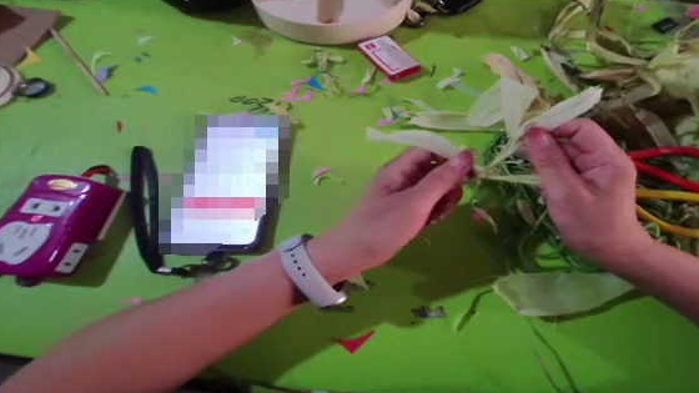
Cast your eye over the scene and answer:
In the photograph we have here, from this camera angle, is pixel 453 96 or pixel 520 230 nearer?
pixel 520 230

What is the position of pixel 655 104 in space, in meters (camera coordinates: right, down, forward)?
(0.311, -0.123, 0.340)

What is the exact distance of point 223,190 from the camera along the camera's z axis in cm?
39.7

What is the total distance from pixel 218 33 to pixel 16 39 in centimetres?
21.1

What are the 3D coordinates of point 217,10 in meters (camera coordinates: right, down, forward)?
(-0.152, -0.287, 0.449)

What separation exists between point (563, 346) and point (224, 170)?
34.7cm

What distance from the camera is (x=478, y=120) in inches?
14.30

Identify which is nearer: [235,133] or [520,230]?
[520,230]

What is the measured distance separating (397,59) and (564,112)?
21.9 cm

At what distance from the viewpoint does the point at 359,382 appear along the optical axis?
1.012 ft

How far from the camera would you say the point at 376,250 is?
0.258 meters

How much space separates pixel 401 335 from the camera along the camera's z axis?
31.4cm

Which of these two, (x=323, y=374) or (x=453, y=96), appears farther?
(x=453, y=96)

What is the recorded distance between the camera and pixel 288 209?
36.7cm

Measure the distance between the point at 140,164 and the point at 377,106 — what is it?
0.758ft

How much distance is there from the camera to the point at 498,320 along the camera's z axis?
30.5 cm

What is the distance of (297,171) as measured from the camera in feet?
1.242

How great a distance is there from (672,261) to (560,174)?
0.099m

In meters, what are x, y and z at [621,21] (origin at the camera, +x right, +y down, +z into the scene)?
(0.316, -0.270, 0.381)

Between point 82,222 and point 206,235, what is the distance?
0.314 ft

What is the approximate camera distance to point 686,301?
0.234m
